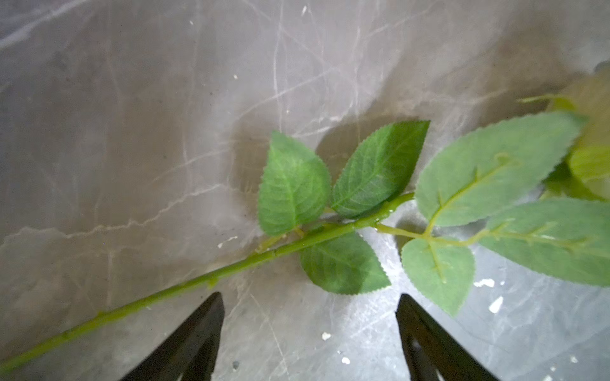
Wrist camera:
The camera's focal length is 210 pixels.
Q: 5 cm forward along the gripper axis — would that still leave it short of the green stem at pixel x=333, y=232?
A: No.
Q: need the TCP aimed at the green stem at pixel x=333, y=232, camera frame up or down?
A: Up.
Q: Should the end effector go left or right so it's aligned with the green stem at pixel x=333, y=232?
A: Right.
